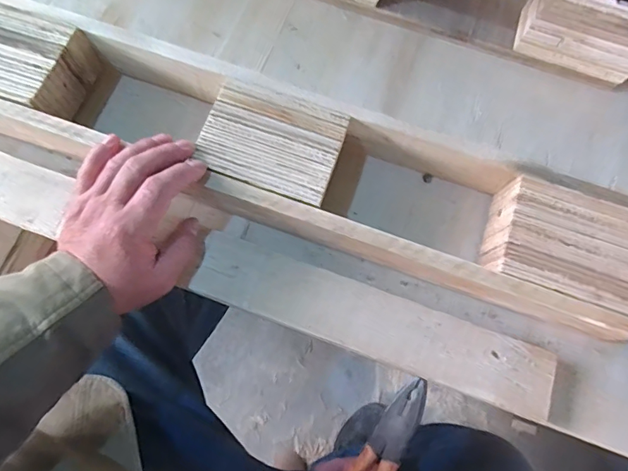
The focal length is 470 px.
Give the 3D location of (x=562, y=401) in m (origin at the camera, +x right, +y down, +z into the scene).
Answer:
(0.214, 0.144, 0.424)

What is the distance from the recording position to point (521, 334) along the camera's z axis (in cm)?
43.8

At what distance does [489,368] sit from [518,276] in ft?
0.27

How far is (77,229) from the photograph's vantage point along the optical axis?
0.38 meters

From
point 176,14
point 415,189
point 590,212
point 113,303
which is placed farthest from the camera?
point 176,14

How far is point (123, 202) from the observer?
365 millimetres

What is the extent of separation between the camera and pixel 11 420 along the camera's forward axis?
0.32m

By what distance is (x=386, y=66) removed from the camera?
522mm

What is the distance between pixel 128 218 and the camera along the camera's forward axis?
356mm

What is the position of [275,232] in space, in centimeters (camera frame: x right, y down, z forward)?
(-3.8, -0.3, 45.7)

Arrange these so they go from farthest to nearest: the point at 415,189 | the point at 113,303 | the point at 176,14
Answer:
the point at 176,14 → the point at 415,189 → the point at 113,303

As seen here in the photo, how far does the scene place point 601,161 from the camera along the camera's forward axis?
49.9cm

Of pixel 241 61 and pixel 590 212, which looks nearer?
pixel 590 212

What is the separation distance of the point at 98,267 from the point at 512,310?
14.01 inches

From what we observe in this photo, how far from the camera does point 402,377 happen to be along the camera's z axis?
105.2 cm

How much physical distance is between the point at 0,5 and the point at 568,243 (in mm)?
570

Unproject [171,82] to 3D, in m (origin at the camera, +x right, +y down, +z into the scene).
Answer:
(-0.145, -0.155, 0.464)

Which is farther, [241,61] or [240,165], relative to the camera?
[241,61]

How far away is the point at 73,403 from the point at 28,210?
18.9 cm

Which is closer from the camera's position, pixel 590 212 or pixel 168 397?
pixel 590 212

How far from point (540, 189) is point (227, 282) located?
284mm

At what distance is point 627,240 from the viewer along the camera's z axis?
40.7cm

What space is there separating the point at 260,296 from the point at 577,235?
0.27m
